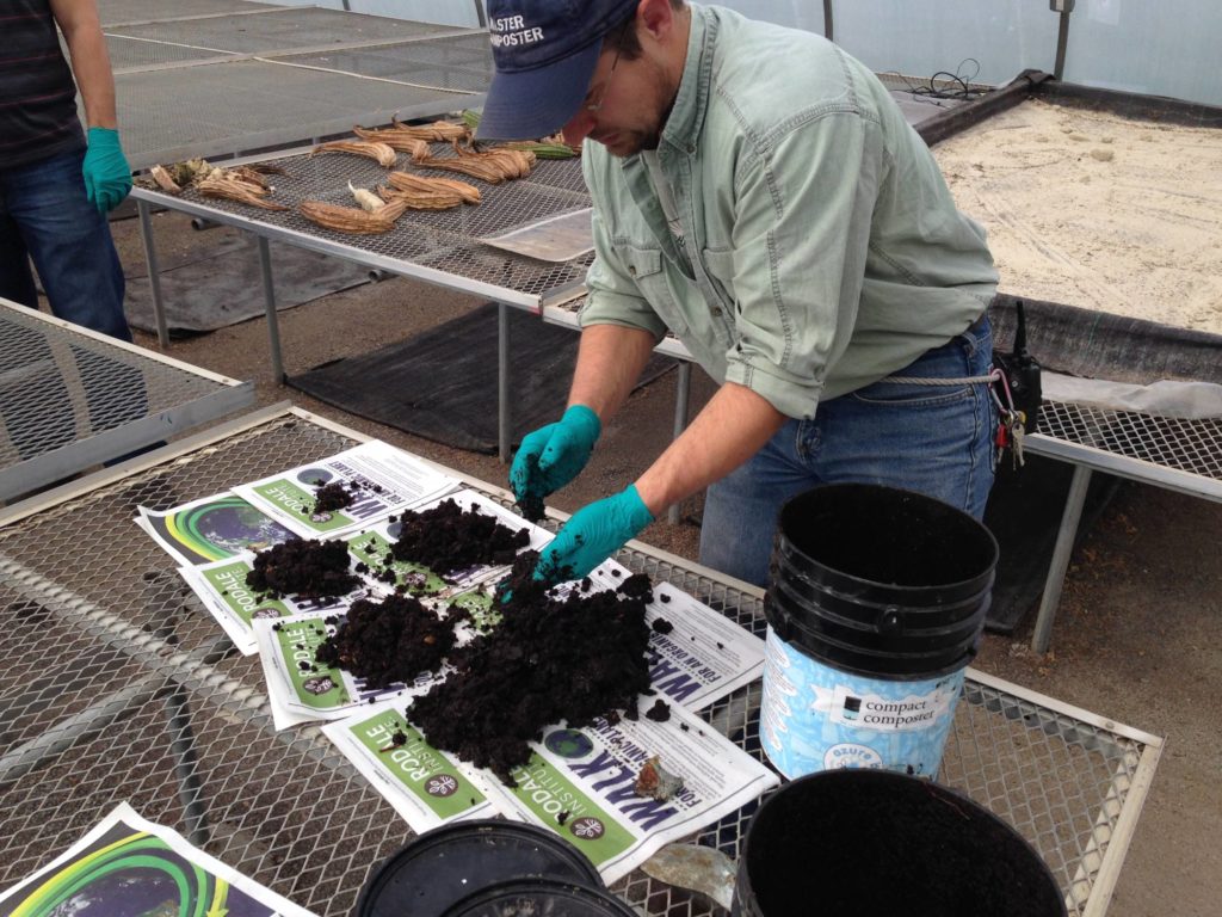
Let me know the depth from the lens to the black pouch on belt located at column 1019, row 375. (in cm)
242.9 cm

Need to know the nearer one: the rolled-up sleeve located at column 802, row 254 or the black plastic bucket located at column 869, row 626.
the black plastic bucket

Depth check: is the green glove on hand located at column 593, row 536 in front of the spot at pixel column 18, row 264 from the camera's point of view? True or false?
true

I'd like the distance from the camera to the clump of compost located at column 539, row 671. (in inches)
76.2 in

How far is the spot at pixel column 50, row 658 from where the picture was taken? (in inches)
81.6 in

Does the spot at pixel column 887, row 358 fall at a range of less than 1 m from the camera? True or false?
false

